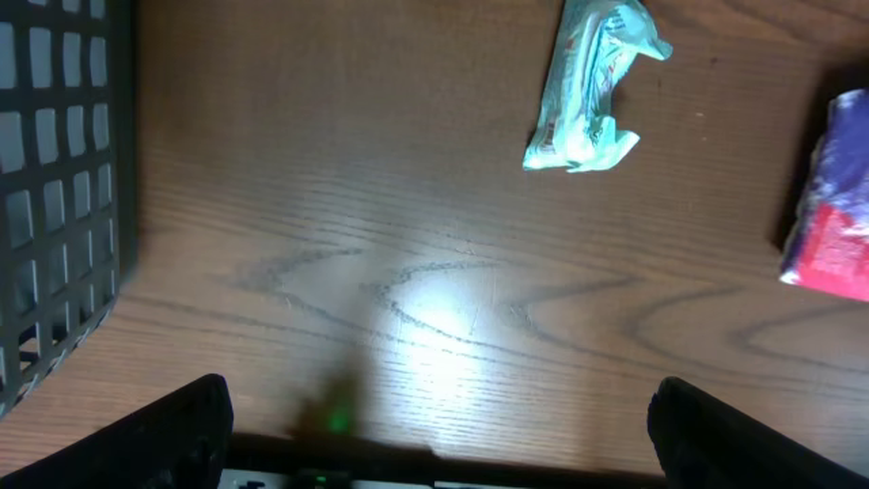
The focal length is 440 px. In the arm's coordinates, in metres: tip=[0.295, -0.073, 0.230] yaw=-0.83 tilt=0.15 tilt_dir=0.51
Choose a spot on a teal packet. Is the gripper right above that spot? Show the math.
Teal packet: at (607, 33)
Spot straight below the gripper: (426, 191)
Offset right in the image ≈ 0.102 m
Offset up in the image ≈ 0.101 m
Image right, in the arm's axes = (cos(yaw), sin(yaw)) = (cos(-0.83), sin(-0.83)) = (0.675, -0.738)
Image up, in the arm's axes = (-sin(yaw), cos(yaw)) = (0.738, 0.675)
Move = offset right * image right + offset up * image up = 0.102 * (0.675, -0.738) + 0.101 * (0.738, 0.675) = (0.143, -0.007) m
Goal = tip + move = (0.295, -0.073) + (0.143, -0.007) = (0.438, -0.080) m
Distance to move = sqrt(0.143^2 + (-0.007)^2) = 0.143 m
Lined up (within 0.02 m)? 0.143 >= 0.02, so no
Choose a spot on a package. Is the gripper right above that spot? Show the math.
Package: at (828, 245)
Spot straight below the gripper: (426, 191)
Offset right in the image ≈ 0.284 m
Offset up in the image ≈ -0.031 m
Image right, in the arm's axes = (cos(yaw), sin(yaw)) = (cos(-0.83), sin(-0.83)) = (0.675, -0.738)
Image up, in the arm's axes = (-sin(yaw), cos(yaw)) = (0.738, 0.675)
Move = offset right * image right + offset up * image up = 0.284 * (0.675, -0.738) + (-0.031) * (0.738, 0.675) = (0.169, -0.231) m
Goal = tip + move = (0.295, -0.073) + (0.169, -0.231) = (0.464, -0.304) m
Distance to move = sqrt(0.169^2 + (-0.231)^2) = 0.286 m
Lined up (within 0.02 m)? 0.286 >= 0.02, so no
